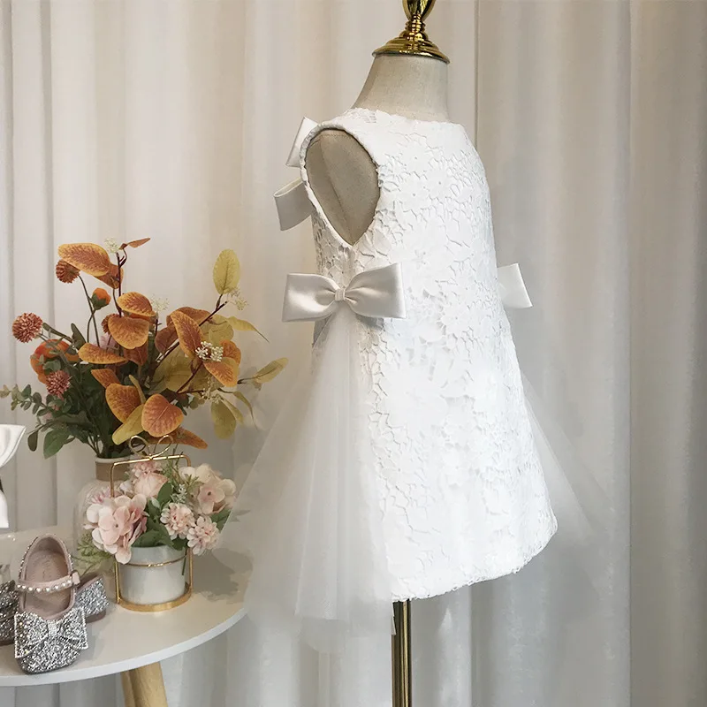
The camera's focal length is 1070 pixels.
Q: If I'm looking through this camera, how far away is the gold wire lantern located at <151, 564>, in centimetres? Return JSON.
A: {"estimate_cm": 114.3}
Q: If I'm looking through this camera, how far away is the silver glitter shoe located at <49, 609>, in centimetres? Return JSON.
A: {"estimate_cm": 104.2}
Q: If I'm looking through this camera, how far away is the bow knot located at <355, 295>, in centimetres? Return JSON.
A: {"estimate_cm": 98.4}
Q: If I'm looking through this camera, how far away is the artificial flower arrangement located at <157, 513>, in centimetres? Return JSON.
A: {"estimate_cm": 112.2}
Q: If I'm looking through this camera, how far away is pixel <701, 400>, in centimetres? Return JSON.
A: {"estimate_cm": 125.1}
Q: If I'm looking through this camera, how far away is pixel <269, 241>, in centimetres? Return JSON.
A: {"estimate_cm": 137.2}
